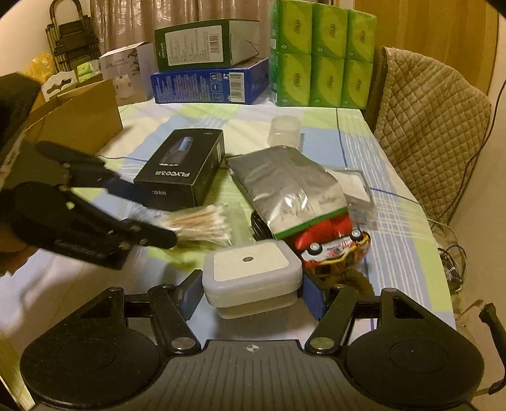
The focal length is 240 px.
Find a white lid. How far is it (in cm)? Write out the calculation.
Location: (262, 270)
Opposite edges: (202, 283), (300, 262)
Apparent size = sqrt((300 - 202)**2 + (283 - 262)**2) = 100 px
True size ~ 5.2 cm
Distance = focal length * true size / apparent size = 240 * 5.2 / 100 = 12.5 cm
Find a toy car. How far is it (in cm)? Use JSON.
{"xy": [343, 251], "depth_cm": 18.2}
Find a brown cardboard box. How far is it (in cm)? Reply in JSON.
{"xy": [81, 119], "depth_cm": 32.2}
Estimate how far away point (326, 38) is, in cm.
38.8
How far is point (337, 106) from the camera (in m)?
0.51
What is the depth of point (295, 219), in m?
0.20
